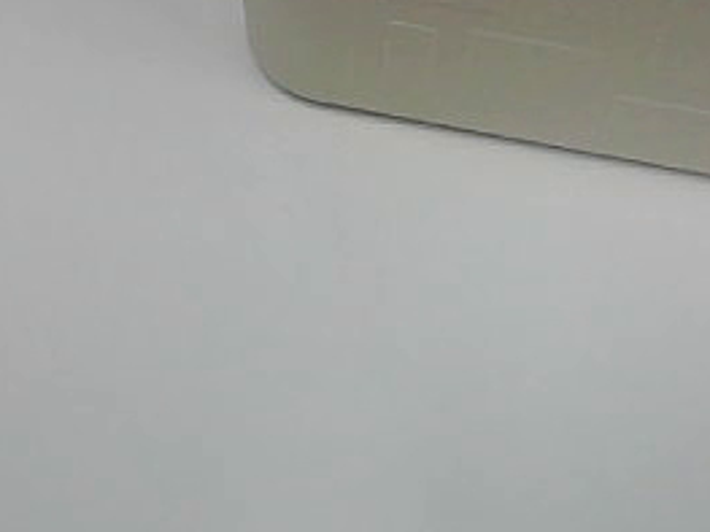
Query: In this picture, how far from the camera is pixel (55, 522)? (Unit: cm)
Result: 38.1
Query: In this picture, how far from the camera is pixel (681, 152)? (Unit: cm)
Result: 46.8
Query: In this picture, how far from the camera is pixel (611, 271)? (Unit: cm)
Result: 45.8
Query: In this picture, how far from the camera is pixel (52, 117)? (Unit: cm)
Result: 47.8
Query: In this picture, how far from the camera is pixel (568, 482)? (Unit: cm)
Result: 40.5
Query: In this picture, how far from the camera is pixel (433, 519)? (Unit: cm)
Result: 39.2
